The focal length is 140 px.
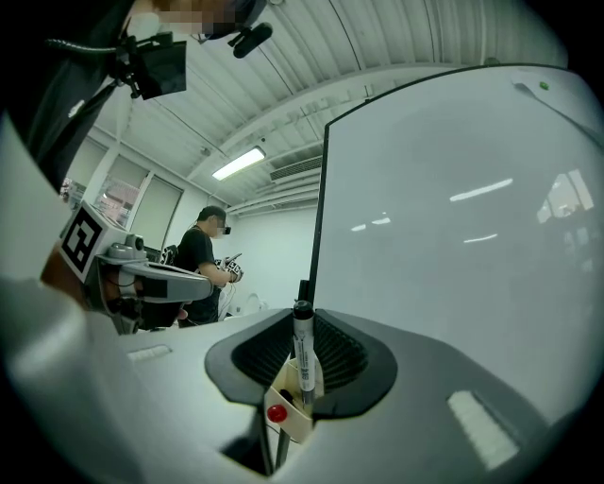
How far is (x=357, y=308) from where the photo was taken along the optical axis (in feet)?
0.762

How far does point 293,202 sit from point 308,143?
1.321 m

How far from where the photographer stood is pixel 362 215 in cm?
27.5

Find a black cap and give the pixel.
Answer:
(302,308)

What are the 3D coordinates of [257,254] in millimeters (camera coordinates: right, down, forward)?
(-1025, 337, 3054)

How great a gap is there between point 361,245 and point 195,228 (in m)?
1.084

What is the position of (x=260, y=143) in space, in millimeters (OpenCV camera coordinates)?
(-615, -1393, 1788)

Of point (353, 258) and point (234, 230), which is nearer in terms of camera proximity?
point (353, 258)

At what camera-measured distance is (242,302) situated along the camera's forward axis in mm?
2877

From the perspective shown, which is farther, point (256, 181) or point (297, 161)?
point (256, 181)

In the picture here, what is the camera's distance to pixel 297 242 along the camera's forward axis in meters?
2.614

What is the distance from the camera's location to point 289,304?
232.3cm

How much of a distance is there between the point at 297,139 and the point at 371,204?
191.8 centimetres

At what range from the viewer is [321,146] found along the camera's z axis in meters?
1.747

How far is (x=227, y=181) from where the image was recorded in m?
2.748

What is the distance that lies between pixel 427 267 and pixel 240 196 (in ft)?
12.322

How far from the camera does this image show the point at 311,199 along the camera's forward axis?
266.4cm
